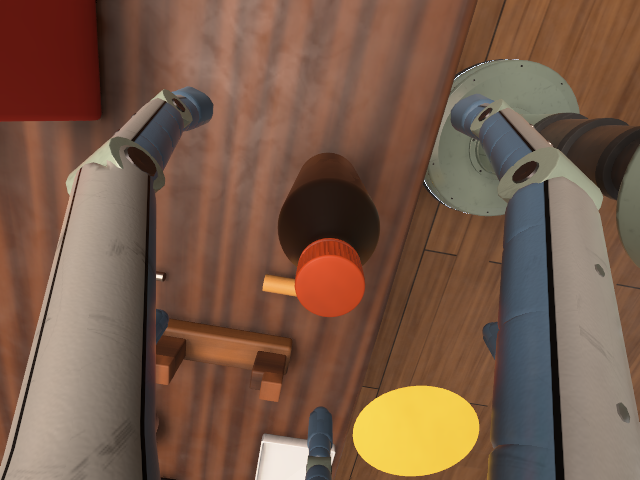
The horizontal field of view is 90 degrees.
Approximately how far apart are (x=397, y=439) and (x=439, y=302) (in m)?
0.97

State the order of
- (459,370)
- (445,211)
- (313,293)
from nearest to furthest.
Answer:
(313,293), (445,211), (459,370)

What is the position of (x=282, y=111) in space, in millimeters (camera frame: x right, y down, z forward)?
(-41, -140, 351)

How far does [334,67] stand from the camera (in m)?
0.34

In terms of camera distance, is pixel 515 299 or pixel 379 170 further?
pixel 379 170

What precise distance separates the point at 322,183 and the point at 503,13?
1.22 m

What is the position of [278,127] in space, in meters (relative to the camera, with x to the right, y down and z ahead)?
(-0.046, -0.125, 0.357)

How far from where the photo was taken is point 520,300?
0.161 ft

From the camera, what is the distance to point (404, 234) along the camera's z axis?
40.1 cm

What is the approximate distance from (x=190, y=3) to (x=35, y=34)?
13.5 centimetres

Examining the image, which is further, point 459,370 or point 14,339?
point 459,370

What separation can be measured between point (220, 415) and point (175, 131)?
20.96 inches

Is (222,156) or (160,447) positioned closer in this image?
(222,156)

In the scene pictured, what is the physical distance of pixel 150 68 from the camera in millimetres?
338

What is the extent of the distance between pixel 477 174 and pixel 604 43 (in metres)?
0.66

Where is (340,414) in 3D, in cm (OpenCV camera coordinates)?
(3.2, 27.5, 50.7)

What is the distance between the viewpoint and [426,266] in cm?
134.6

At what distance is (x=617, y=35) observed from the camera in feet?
3.42

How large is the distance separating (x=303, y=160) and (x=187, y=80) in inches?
5.80

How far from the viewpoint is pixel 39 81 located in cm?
26.9

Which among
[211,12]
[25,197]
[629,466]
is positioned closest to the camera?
[629,466]

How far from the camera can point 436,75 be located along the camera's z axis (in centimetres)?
33.6

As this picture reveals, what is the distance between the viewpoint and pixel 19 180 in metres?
0.38
